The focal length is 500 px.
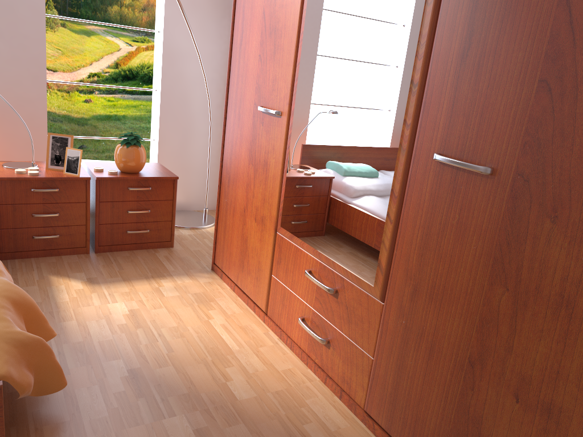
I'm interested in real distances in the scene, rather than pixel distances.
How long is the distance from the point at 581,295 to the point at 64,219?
2.37m

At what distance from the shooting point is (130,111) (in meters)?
5.07

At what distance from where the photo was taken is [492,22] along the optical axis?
1.17m

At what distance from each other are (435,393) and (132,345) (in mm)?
1143

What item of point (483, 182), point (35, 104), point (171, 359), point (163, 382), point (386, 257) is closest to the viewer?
point (483, 182)

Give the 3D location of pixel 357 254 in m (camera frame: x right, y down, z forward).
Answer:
(0.21, 0.11, 1.63)

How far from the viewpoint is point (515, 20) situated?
112 centimetres

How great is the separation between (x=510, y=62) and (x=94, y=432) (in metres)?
1.48

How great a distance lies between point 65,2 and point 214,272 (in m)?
3.42

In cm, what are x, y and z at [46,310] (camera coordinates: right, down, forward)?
(-102, 38, 210)

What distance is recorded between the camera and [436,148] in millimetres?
1331

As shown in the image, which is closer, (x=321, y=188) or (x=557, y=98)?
(x=557, y=98)

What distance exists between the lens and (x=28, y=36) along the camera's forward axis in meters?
2.88

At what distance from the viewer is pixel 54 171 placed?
103 inches

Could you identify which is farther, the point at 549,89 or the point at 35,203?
the point at 35,203

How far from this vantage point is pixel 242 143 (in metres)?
2.33

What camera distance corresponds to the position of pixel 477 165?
120 cm

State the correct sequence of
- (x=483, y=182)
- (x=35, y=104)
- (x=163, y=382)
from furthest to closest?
(x=35, y=104) → (x=163, y=382) → (x=483, y=182)

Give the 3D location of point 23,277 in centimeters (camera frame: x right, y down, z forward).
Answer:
(-125, 28, 236)

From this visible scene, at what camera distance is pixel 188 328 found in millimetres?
2101

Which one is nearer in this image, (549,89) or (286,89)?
(549,89)

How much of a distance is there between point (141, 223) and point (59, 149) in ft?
1.87

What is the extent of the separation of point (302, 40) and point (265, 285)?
3.34 ft
